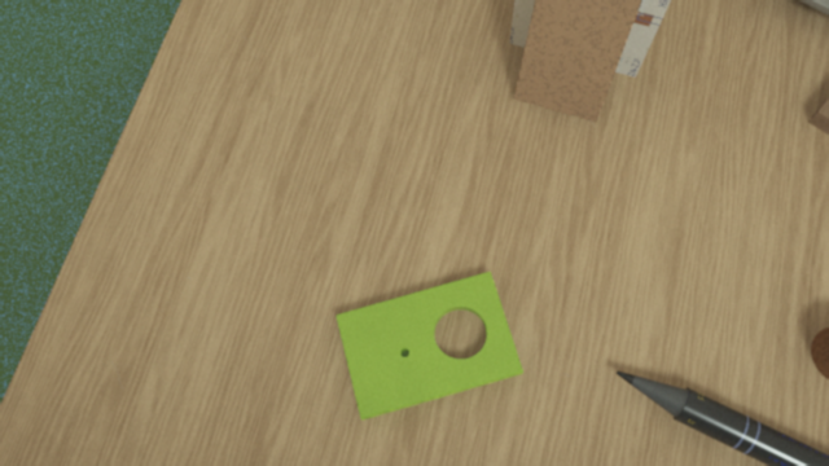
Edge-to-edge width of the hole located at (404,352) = 0.005 m
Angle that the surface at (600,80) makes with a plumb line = 16°
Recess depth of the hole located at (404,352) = 0.005 m
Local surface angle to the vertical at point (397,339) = 90°
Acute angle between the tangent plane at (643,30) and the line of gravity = 0°
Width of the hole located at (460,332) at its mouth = 0.029 m
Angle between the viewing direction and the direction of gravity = 20°
